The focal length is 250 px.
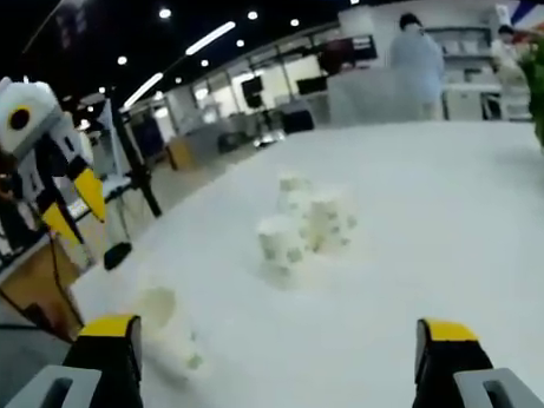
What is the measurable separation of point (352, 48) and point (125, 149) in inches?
111.69

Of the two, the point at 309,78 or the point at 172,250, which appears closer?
the point at 172,250

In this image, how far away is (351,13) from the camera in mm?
3779

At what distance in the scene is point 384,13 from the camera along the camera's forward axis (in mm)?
3405

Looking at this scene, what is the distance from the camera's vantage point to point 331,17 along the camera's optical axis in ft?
13.743

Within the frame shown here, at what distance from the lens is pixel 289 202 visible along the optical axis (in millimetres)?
391

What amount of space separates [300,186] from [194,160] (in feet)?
16.303

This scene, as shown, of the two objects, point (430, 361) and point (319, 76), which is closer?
point (430, 361)

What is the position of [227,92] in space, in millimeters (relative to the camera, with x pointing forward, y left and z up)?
(5177, 1008, 2505)

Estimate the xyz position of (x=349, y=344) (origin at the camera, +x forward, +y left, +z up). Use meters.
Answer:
(0.207, -0.075, -0.136)

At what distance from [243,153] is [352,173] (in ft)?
14.622

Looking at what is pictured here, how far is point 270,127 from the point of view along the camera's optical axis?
16.922ft

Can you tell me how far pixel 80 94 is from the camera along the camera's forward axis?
3797 millimetres

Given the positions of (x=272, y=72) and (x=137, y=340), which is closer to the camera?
(x=137, y=340)

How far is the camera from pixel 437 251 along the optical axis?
272 millimetres

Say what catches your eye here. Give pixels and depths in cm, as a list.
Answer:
- white table (464, 277): 21.8 cm

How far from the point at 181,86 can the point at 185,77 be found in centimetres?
24.9

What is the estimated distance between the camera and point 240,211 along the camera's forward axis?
0.576 metres
